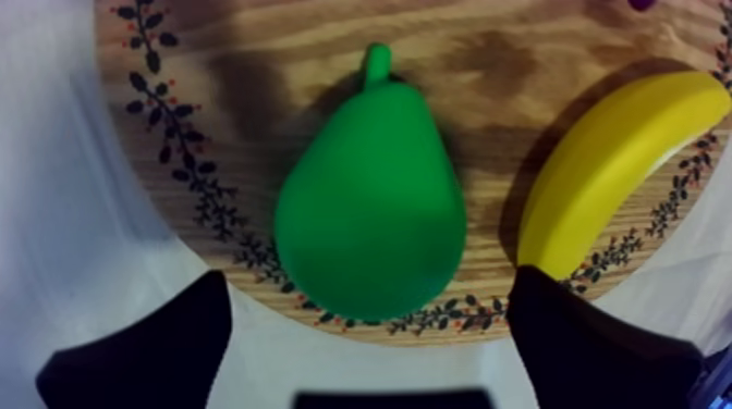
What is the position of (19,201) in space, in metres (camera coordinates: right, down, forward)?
(-0.188, -0.003, 0.172)

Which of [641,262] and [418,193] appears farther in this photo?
[641,262]

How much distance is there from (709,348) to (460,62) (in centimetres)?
39.8

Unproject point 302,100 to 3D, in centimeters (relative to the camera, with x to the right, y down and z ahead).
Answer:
(-2.5, -4.3, 16.6)

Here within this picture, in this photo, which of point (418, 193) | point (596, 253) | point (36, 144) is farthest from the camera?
point (596, 253)

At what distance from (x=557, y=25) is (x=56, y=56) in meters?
0.225

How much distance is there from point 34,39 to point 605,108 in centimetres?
26.4

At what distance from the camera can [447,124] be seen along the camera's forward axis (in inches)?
6.96

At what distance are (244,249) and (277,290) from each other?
0.087 ft

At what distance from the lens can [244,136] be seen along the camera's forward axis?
0.168m

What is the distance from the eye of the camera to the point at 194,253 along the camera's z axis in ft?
0.651

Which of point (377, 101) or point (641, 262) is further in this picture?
point (641, 262)

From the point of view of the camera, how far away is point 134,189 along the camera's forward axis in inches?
7.06

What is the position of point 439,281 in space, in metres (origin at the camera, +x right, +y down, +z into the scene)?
(0.027, 0.026, 0.148)

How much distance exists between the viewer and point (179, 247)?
0.196 metres

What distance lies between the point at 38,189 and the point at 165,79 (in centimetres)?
10.1

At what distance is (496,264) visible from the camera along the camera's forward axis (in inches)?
8.13

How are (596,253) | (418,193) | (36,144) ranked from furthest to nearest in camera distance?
(596,253) → (36,144) → (418,193)

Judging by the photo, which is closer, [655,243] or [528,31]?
[528,31]

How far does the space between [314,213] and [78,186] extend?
13.0cm

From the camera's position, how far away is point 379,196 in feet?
0.452

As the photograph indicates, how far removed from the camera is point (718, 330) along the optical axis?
291 millimetres

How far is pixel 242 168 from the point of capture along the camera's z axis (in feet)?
0.570
